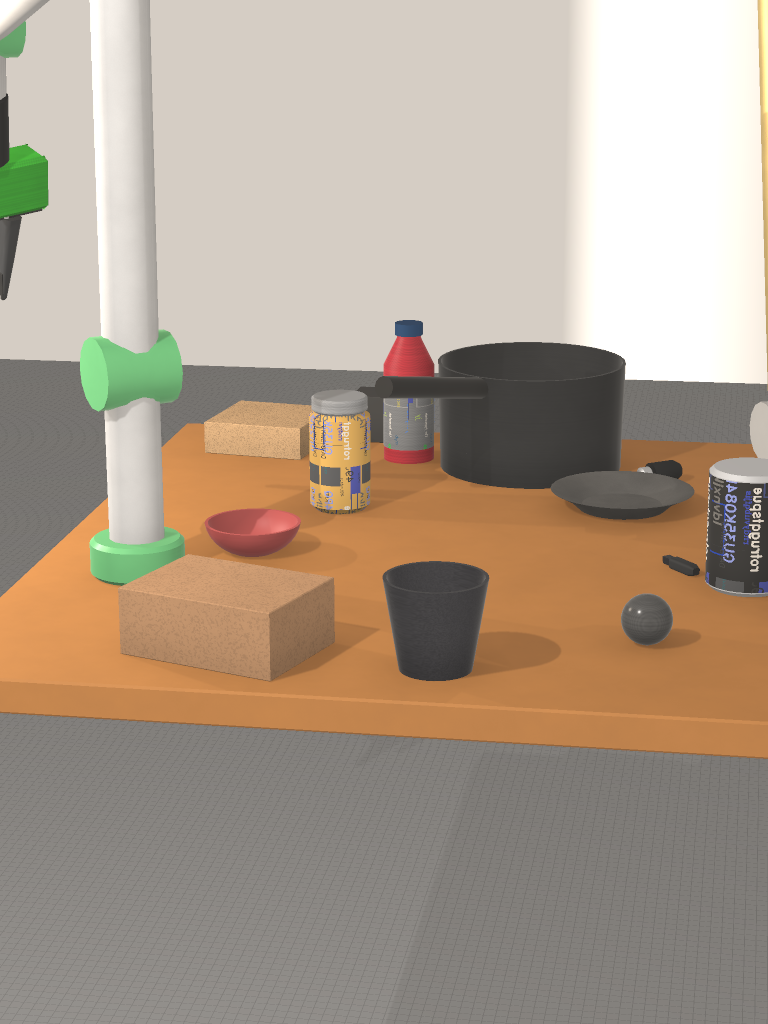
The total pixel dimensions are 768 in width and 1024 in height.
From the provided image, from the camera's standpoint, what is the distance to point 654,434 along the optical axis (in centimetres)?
600.0

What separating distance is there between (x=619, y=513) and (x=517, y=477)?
0.157 metres

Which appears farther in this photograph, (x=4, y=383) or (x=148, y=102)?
(x=4, y=383)

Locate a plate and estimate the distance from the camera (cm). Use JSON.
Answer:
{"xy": [622, 493], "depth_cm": 225.7}

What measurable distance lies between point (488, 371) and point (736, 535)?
57.8 cm

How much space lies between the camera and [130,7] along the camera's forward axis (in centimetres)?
185.2

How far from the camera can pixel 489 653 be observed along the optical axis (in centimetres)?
180.4

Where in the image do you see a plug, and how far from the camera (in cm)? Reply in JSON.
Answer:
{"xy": [681, 565], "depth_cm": 200.5}

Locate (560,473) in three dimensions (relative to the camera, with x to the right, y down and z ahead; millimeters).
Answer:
(183, -40, 2289)

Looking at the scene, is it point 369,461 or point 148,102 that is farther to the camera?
point 369,461

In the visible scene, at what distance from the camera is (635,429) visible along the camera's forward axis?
6055 millimetres

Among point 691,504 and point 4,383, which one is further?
point 4,383

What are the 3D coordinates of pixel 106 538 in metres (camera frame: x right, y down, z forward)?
(-0.252, 0.024, 2.002)

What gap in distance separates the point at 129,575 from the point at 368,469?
329 millimetres

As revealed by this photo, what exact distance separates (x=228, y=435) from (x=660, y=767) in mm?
1563

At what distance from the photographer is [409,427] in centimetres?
237.8

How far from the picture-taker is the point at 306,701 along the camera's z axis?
171.2 centimetres

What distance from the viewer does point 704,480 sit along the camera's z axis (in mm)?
2320

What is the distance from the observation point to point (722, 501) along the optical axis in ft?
6.325
